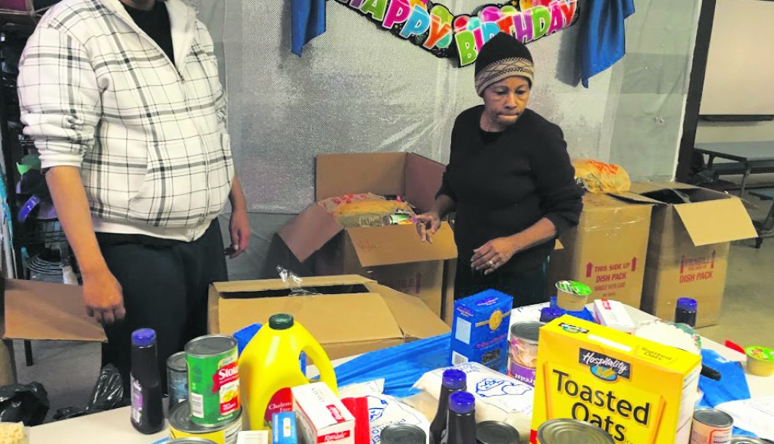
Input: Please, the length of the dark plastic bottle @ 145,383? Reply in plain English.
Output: That's around 0.16 m.
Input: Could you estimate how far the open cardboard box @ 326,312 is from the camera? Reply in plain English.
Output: 1.76 m, roughly.
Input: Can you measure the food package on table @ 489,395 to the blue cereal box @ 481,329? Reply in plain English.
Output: It comes to 0.16 m.
